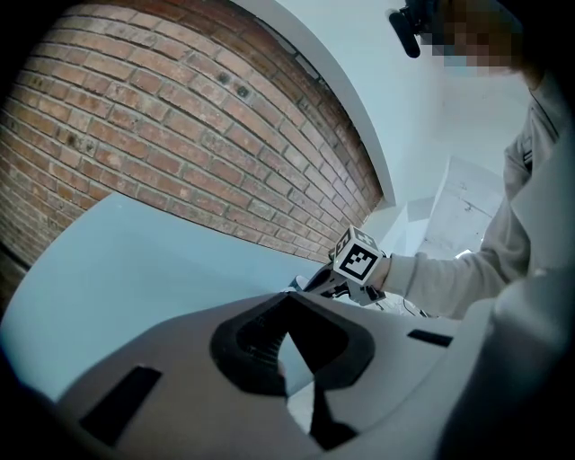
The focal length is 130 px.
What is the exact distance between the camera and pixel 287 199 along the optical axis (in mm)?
553

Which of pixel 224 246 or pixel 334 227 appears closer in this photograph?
pixel 224 246

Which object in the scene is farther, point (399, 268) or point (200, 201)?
point (200, 201)

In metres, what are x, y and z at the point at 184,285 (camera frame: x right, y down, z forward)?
(-0.210, 0.118, 0.225)

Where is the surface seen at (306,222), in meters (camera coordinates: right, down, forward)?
(0.096, -0.026, 0.677)

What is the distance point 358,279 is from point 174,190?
53.3cm

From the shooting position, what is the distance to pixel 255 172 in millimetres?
440

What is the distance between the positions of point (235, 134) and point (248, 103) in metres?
0.104

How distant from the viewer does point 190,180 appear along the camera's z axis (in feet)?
1.159

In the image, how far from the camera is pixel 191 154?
12.61 inches

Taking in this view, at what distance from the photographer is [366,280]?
21.3 centimetres

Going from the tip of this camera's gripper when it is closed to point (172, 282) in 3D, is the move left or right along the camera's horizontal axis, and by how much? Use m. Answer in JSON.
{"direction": "left", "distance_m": 0.236}

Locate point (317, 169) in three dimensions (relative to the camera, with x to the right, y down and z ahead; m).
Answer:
(0.129, -0.250, 0.550)

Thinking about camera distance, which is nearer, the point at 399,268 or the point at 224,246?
the point at 399,268

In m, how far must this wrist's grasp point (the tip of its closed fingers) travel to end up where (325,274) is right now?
0.220

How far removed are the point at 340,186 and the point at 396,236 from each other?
2.646 ft

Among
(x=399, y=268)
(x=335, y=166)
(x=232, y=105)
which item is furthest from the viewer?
(x=335, y=166)

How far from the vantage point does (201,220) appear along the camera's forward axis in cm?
42.8

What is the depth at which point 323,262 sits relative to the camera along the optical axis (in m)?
0.973

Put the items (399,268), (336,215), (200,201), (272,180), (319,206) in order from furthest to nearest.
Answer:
1. (336,215)
2. (319,206)
3. (272,180)
4. (200,201)
5. (399,268)

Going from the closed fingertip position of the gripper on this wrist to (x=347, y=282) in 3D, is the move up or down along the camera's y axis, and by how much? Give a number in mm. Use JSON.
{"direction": "down", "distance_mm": 51}

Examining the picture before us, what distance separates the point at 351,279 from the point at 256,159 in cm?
43.6

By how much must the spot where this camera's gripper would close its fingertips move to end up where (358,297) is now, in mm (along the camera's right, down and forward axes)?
(133, 88, 127)

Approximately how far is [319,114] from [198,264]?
642 millimetres

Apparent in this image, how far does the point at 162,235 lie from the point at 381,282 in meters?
0.516

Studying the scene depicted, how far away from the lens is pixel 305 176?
1.775 ft

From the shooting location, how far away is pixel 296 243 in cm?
71.8
